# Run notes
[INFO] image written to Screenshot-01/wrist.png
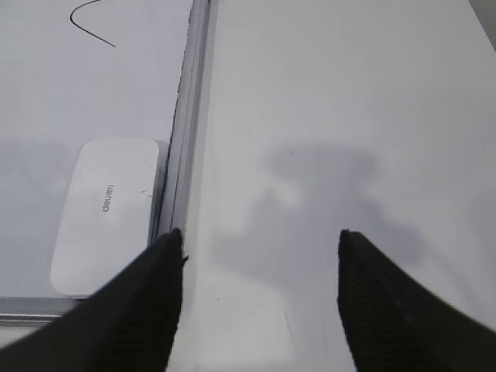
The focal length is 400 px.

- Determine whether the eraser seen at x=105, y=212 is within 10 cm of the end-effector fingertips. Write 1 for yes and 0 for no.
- 0
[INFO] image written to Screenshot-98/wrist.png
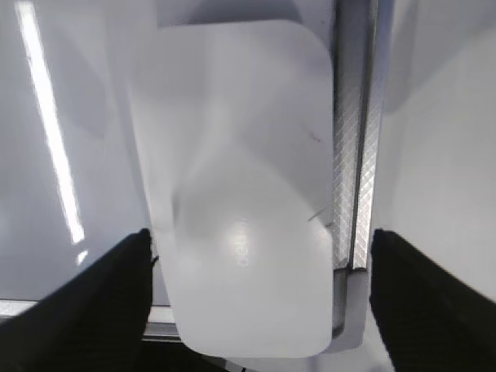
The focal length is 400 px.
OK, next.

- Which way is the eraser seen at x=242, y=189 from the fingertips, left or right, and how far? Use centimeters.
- 0.5 cm left
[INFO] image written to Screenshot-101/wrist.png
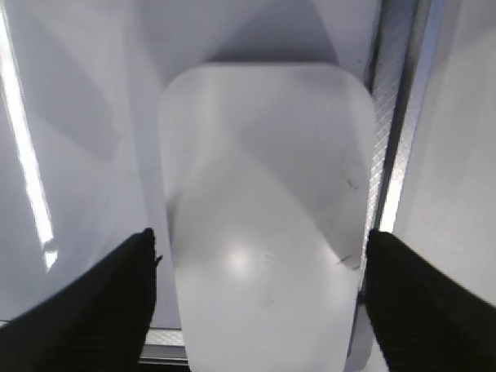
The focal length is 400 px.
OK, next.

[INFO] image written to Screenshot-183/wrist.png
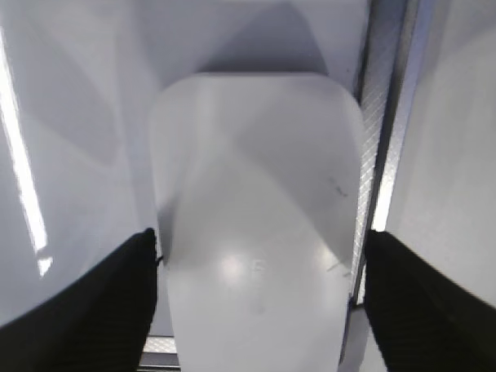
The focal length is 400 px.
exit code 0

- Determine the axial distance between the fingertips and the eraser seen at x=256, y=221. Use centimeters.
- 0.7 cm
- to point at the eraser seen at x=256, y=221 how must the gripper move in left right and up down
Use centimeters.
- 0.1 cm left / 0.8 cm up
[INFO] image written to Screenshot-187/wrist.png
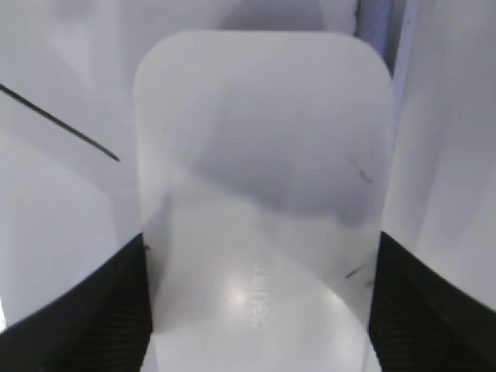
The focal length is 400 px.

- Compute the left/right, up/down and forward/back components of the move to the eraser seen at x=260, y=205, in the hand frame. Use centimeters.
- 0.1 cm right / 2.4 cm up / 1.1 cm back
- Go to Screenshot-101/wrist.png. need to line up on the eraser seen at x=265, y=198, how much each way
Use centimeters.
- 0.2 cm right / 1.6 cm up
